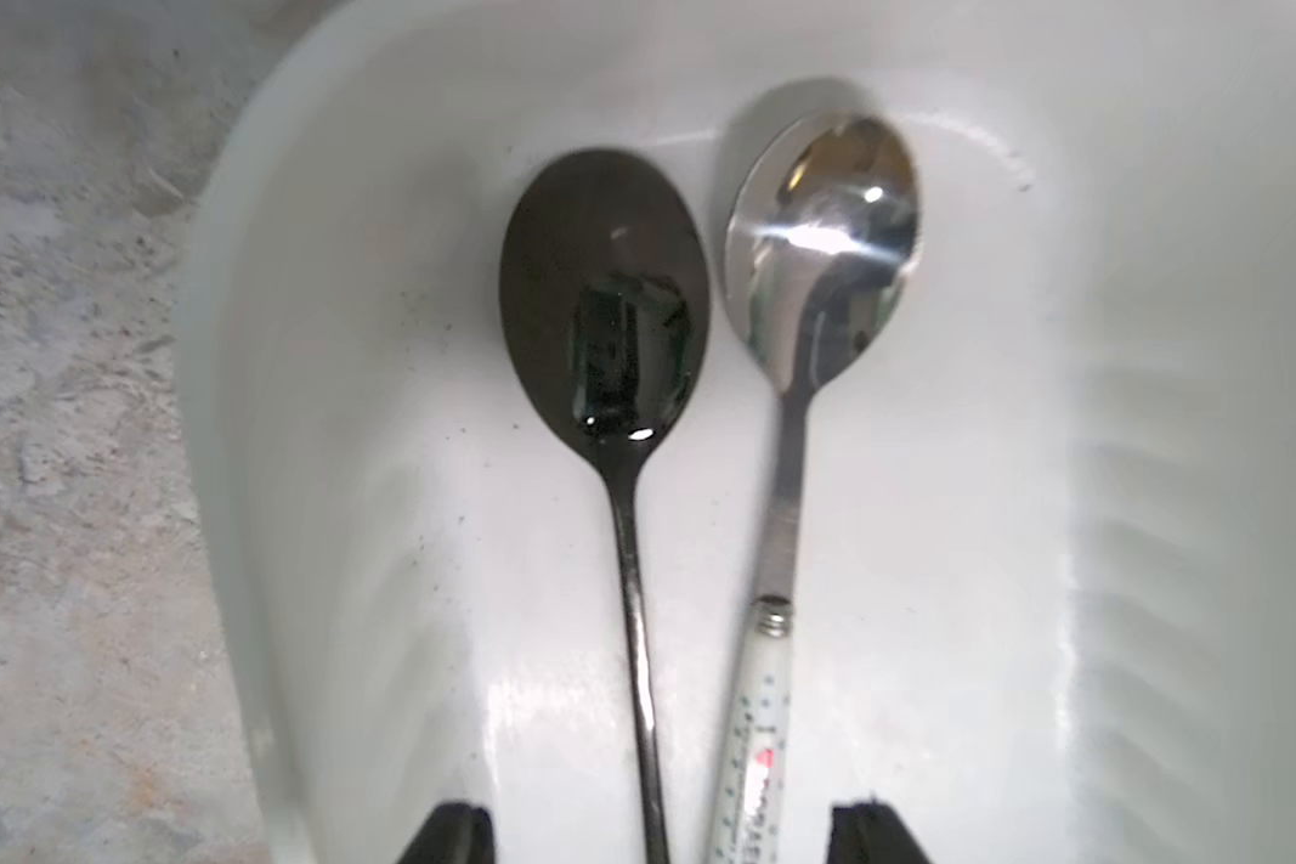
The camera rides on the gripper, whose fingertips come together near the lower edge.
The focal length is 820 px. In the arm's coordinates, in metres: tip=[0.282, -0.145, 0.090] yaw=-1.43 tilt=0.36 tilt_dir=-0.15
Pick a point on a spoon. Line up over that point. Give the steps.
Spoon: pixel (599, 260)
Going straight down, the gripper lands at: (626, 592)
Gap right in the image ≈ -0.004 m
Gap up in the image ≈ 0.063 m
Image right, in the arm's axes = (cos(yaw), sin(yaw)) = (cos(-1.43), sin(-1.43)) = (0.140, -0.990)
Image up, in the arm's axes = (-sin(yaw), cos(yaw)) = (0.990, 0.140)
Move = gap right × image right + gap up × image up = -0.004 × (0.140, -0.990) + 0.063 × (0.990, 0.140) = (0.062, 0.013) m
Target = tip + move = (0.282, -0.145) + (0.062, 0.013) = (0.344, -0.132) m
Distance to move = √(0.062² + 0.013²) = 0.063 m
Lined up already (within 0.02 m)? 0.063 ≥ 0.02, so no
